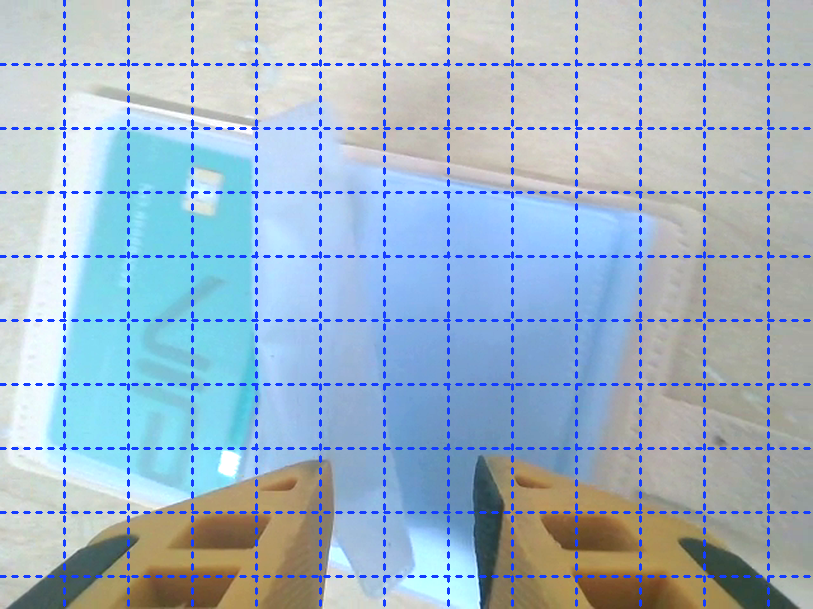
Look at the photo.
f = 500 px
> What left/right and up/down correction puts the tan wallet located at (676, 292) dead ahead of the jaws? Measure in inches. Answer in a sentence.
Move 2.3 inches to the right and 1.0 inches up to align with the tan wallet located at (676, 292).
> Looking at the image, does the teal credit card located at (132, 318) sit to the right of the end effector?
no
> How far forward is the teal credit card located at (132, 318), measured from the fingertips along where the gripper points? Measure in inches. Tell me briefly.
About 1.8 inches.
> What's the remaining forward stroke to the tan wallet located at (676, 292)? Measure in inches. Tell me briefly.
1.1 inches ahead.
